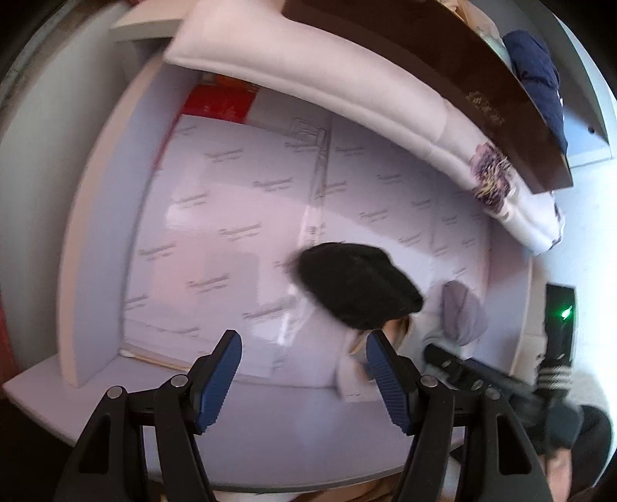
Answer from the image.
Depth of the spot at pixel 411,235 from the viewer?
Approximately 0.246 meters.

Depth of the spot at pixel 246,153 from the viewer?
Approximately 0.205 meters.

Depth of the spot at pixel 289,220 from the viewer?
Approximately 0.215 meters.

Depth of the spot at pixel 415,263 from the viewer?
Approximately 0.247 meters.

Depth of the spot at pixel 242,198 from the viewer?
Approximately 0.204 meters.

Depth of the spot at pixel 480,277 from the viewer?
Approximately 0.282 meters.

